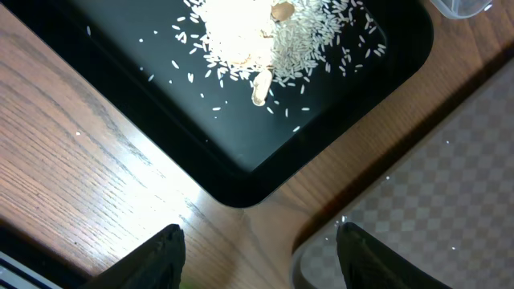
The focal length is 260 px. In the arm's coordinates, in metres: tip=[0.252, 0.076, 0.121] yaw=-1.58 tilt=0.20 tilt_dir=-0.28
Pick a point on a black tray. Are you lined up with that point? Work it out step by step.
Black tray: pixel (239, 151)
Going straight down, the gripper lands at: (249, 144)
Error right in the image ~ -0.009 m
Error up in the image ~ -0.006 m
Image right, in the arm's axes = (cos(yaw), sin(yaw)) = (cos(-1.58), sin(-1.58)) = (-0.009, -1.000)
Image up, in the arm's axes = (-sin(yaw), cos(yaw)) = (1.000, -0.009)
Move = error right * image right + error up * image up = -0.009 * (-0.009, -1.000) + (-0.006) * (1.000, -0.009) = (-0.006, 0.009) m
Goal = tip + move = (0.252, 0.076) + (-0.006, 0.009) = (0.246, 0.085) m
Distance to move = sqrt((-0.006)**2 + 0.009**2) = 0.011 m
Lined up (within 0.02 m)? 0.011 < 0.02, so yes
